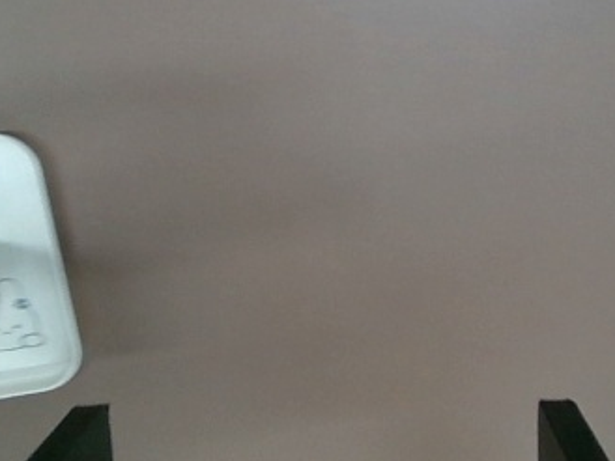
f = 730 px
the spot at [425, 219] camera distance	616 mm
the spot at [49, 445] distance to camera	139 mm
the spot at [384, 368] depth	660 mm
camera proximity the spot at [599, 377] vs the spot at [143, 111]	the spot at [143, 111]
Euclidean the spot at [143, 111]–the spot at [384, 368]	306 mm
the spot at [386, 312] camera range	642 mm
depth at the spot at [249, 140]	590 mm
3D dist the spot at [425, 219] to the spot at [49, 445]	501 mm
